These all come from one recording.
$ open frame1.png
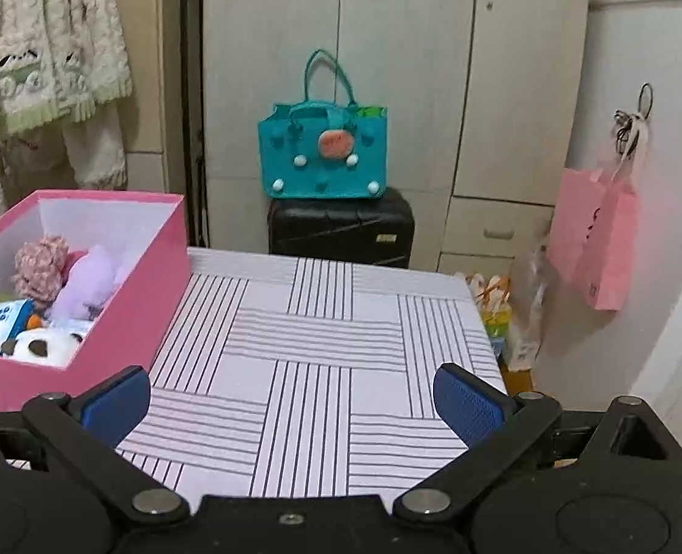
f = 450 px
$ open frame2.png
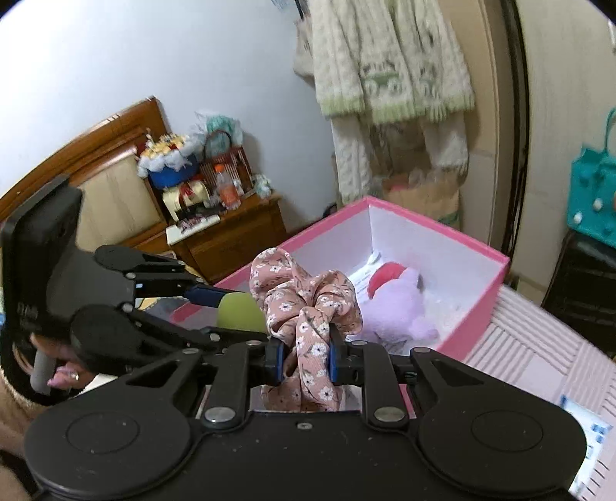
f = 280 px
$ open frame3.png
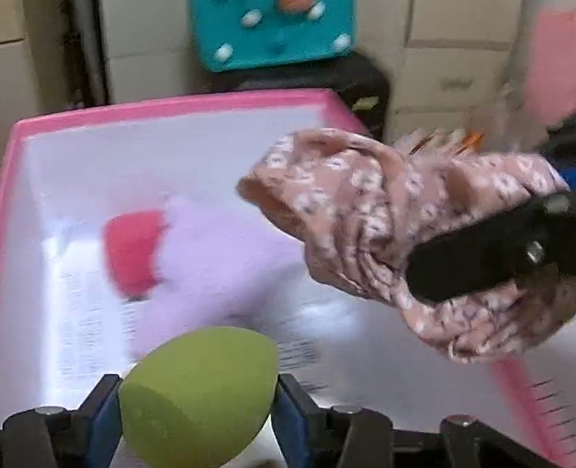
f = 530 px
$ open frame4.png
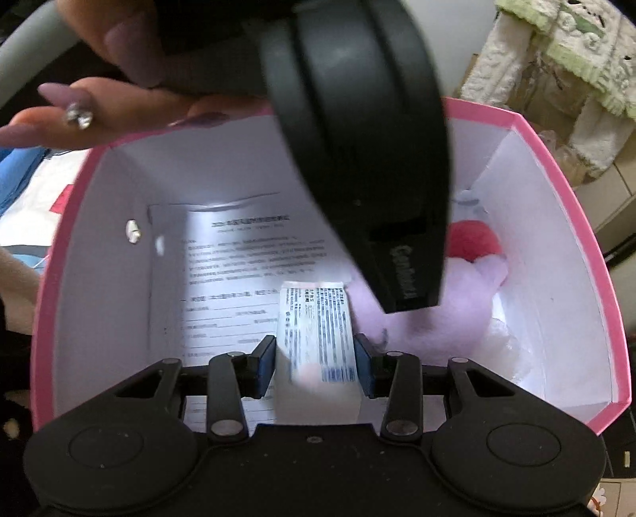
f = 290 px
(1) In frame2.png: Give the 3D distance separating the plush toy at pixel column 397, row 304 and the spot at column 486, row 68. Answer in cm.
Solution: It's about 99.1 cm.
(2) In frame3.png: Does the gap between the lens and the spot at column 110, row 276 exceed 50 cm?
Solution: No
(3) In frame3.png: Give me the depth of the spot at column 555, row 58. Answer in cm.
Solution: 100.5 cm, roughly.
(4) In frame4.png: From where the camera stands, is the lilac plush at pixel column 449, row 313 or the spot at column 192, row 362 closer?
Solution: The lilac plush at pixel column 449, row 313 is closer.
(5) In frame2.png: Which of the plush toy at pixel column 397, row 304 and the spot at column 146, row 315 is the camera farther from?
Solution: The plush toy at pixel column 397, row 304, by depth.
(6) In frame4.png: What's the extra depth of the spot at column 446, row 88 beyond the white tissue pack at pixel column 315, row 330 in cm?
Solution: Roughly 91.6 cm farther from the camera.
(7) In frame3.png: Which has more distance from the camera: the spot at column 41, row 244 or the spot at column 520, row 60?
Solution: That's the spot at column 520, row 60.
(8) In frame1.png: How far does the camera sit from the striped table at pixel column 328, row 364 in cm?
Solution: It's 43.1 cm away.
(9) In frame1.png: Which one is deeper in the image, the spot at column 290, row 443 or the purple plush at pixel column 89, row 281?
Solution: The purple plush at pixel column 89, row 281 sits farther back.
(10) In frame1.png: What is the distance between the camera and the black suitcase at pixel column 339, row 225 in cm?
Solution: About 105.8 cm from the camera.
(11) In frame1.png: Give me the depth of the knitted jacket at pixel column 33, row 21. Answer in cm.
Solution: It's about 74.1 cm away.
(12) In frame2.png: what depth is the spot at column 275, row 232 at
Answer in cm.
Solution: That's 113.6 cm.
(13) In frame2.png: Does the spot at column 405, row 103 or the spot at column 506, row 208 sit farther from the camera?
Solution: The spot at column 506, row 208 is further away.
